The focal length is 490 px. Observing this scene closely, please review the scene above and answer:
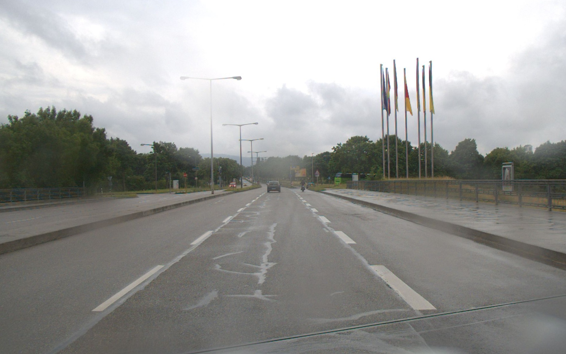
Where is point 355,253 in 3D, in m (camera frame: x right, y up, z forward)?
(1.42, -1.43, 9.71)

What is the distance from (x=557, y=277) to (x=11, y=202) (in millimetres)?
53330

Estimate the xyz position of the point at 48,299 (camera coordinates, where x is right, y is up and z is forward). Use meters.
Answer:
(-2.82, -1.41, 5.98)

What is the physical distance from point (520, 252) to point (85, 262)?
8.41 m

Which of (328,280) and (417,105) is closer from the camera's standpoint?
(328,280)

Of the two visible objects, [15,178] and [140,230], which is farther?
[15,178]

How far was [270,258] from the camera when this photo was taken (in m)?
9.13

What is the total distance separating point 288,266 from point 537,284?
370 centimetres

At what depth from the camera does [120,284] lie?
6.77 m

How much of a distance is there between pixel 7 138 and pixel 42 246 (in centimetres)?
3979

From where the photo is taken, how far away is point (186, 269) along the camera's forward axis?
7.99 m

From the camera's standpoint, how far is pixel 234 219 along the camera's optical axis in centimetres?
1776

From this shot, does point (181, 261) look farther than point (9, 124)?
No

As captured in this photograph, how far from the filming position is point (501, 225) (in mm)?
12655

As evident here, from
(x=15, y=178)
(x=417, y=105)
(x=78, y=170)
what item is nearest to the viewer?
(x=15, y=178)

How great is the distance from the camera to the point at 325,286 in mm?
6735

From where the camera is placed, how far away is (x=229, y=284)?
6.78 metres

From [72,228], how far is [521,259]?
35.5 feet

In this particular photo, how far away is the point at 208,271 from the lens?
7.71m

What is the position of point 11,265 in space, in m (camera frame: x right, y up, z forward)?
(-4.55, -1.42, 8.33)

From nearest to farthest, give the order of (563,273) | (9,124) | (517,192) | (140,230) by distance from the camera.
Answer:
(563,273) < (140,230) < (517,192) < (9,124)

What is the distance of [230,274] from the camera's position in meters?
7.56

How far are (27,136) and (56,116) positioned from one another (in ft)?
35.4
